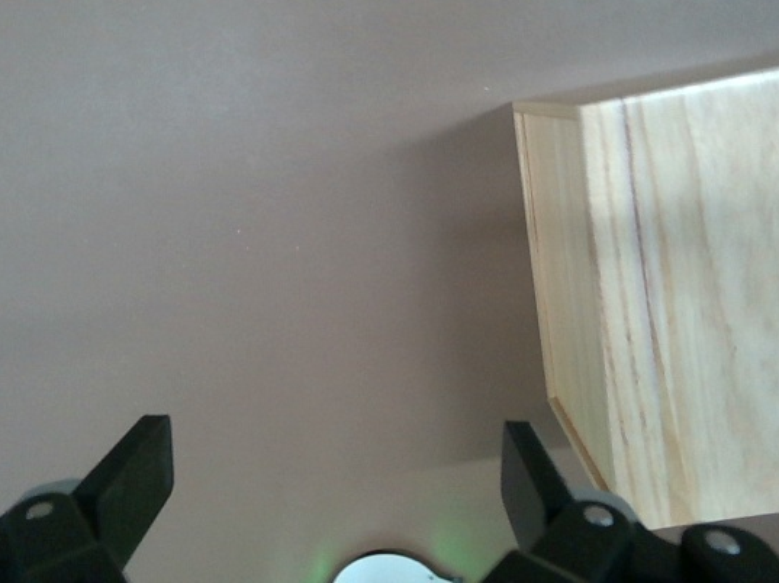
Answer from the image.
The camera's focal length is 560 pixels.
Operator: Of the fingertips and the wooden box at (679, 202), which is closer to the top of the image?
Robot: The wooden box at (679, 202) is closer to the top edge than the fingertips.
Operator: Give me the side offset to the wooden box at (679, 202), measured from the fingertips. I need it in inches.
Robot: 8.7 in right, roughly.
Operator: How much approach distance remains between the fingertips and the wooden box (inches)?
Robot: Roughly 8.9 in ahead of the tips.
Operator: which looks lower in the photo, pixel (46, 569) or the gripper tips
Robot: Pixel (46, 569) is lower in the photo.
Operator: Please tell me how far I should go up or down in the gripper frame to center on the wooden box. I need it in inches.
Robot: Target offset 2.7 in up.
